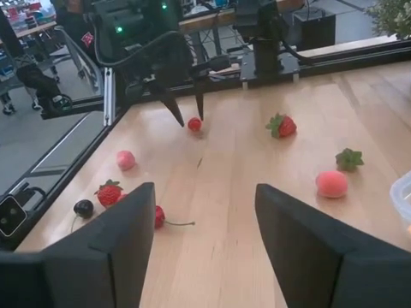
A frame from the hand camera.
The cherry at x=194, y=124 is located 0.417 m from the end effector's fingertips.
